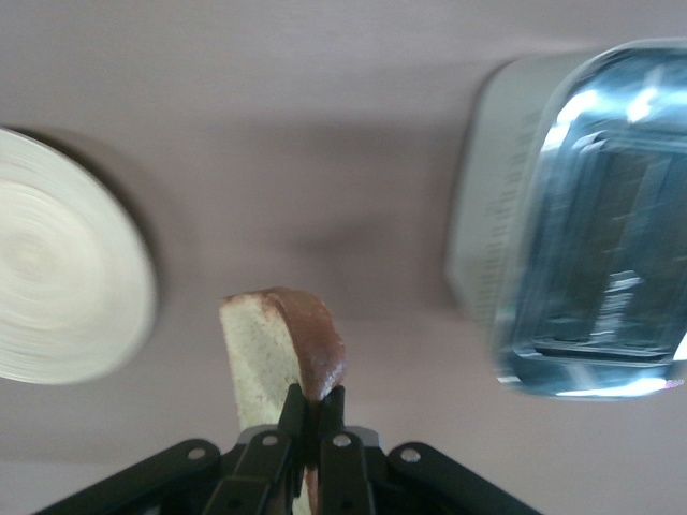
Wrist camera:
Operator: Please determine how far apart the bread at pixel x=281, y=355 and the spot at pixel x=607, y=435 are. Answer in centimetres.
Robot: It's about 60 cm.
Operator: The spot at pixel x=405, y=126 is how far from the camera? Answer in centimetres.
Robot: Maybe 42 cm.
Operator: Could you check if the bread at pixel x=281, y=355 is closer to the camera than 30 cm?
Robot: yep
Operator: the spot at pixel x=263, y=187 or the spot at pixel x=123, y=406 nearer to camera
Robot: It looks like the spot at pixel x=263, y=187 is nearer.
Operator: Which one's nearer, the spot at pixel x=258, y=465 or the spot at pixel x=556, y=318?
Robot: Looks like the spot at pixel x=258, y=465.
